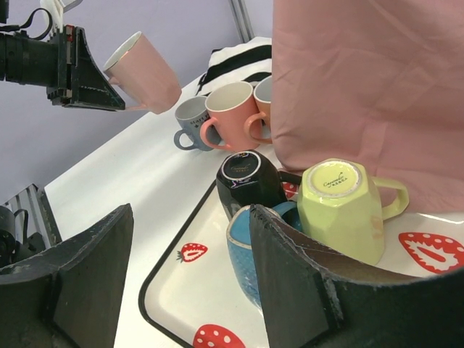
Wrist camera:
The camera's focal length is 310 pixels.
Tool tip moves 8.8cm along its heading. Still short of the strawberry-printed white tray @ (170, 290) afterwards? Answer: No
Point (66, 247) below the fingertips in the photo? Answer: Yes
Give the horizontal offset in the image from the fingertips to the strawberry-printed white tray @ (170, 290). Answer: Left by 2.9cm
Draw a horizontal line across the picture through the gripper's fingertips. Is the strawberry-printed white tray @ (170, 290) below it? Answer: Yes
